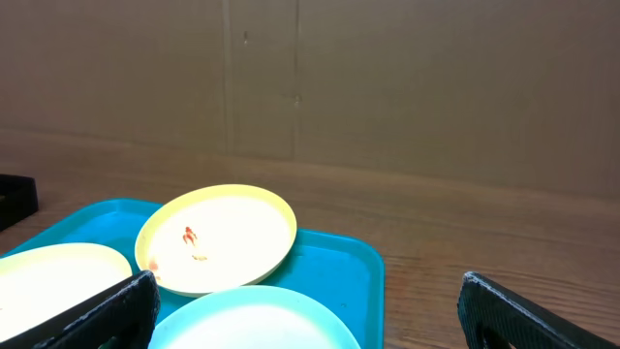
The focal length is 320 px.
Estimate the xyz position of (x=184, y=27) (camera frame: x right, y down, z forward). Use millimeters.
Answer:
(-238, -282, 606)

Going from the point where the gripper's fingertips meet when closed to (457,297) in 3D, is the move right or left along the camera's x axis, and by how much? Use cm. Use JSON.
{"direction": "right", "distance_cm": 16.0}

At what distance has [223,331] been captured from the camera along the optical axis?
0.276 meters

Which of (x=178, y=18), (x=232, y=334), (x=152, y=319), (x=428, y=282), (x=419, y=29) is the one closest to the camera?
(x=152, y=319)

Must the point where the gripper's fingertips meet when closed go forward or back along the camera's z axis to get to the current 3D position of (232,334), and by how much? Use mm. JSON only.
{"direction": "forward", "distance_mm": 180}

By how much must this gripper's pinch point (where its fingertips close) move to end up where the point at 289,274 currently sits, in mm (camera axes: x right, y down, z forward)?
(-20, 79, 257)

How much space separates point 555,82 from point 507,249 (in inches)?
11.86

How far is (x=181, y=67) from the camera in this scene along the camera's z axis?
63.8 centimetres

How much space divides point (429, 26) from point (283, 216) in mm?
394

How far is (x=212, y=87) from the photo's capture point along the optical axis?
2.097ft

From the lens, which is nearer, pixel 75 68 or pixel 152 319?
pixel 152 319

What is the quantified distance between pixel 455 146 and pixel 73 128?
0.863 metres

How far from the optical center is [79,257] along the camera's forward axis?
350 mm

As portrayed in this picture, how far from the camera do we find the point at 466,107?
0.549 m

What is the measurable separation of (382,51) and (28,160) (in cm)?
71.4

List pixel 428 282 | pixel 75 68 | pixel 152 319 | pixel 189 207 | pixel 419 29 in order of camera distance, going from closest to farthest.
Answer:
pixel 152 319 < pixel 428 282 < pixel 189 207 < pixel 419 29 < pixel 75 68

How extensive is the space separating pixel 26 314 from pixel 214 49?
1.626 ft

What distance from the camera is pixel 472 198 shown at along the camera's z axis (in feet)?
1.747

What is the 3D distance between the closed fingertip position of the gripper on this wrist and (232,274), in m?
0.275

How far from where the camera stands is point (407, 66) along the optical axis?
1.792 ft

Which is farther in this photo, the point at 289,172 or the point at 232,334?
the point at 289,172

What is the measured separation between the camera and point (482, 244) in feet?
1.363

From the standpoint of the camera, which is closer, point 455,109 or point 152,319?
point 152,319

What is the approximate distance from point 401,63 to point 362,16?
103 mm

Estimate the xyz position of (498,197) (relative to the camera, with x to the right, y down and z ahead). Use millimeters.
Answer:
(330, 41, 539)

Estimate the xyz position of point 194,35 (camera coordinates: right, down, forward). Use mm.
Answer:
(-220, -268, 608)

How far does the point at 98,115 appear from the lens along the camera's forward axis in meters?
0.726
